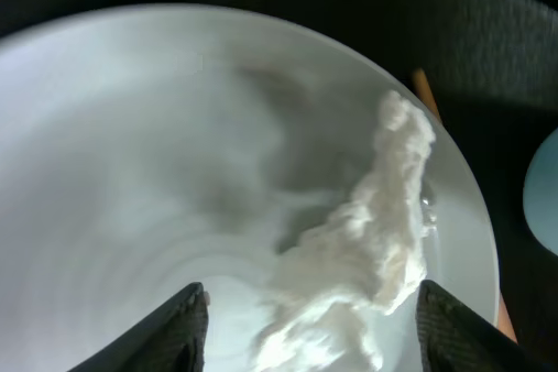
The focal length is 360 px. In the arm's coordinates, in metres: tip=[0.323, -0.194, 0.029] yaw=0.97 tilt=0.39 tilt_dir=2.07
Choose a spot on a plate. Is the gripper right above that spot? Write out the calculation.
Plate: pixel (167, 122)
Spot straight below the gripper: (296, 262)
Error right in the image ≈ -0.041 m
Error up in the image ≈ 0.048 m
Image right, in the arm's axes = (cos(yaw), sin(yaw)) = (cos(0.97), sin(0.97)) = (0.565, 0.825)
Image up, in the arm's axes = (-sin(yaw), cos(yaw)) = (-0.825, 0.565)
Move = error right * image right + error up * image up = -0.041 * (0.565, 0.825) + 0.048 * (-0.825, 0.565) = (-0.063, -0.007) m
New position = tip + move = (0.323, -0.194) + (-0.063, -0.007) = (0.260, -0.201) m
Distance to move = sqrt((-0.063)^2 + (-0.007)^2) = 0.063 m
Lined up (within 0.02 m)? 0.063 >= 0.02, so no
